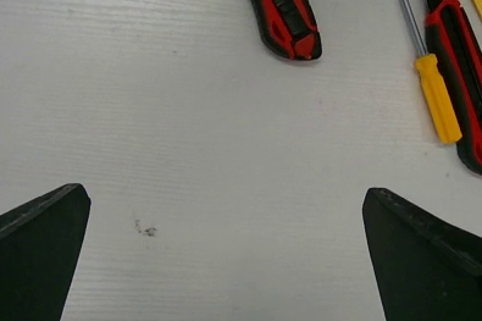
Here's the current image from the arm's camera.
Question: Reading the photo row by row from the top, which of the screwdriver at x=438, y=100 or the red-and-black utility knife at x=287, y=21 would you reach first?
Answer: the red-and-black utility knife

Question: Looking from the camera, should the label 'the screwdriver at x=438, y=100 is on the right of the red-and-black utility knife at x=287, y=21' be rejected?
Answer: no

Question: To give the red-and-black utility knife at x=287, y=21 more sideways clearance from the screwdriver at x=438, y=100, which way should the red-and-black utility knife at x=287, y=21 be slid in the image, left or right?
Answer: left

